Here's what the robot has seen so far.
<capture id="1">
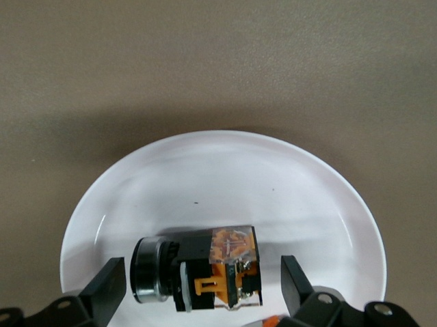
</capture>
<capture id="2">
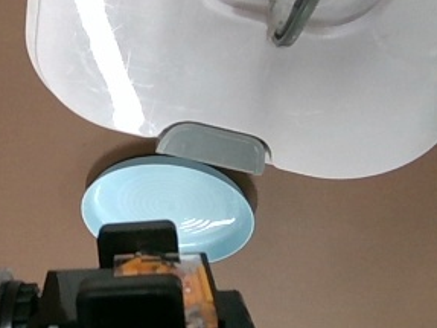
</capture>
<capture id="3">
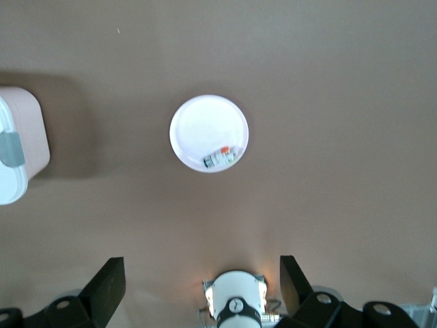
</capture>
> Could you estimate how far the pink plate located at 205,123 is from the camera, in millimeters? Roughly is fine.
621 mm
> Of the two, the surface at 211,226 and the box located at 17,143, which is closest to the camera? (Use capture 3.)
the box located at 17,143
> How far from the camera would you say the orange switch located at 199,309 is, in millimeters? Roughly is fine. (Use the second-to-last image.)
141 mm
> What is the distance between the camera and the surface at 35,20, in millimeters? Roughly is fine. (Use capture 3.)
538 mm
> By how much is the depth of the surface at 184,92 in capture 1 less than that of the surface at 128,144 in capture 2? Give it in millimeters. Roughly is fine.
436 mm
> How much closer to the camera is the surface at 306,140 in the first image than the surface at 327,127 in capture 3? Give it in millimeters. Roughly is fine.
487 mm
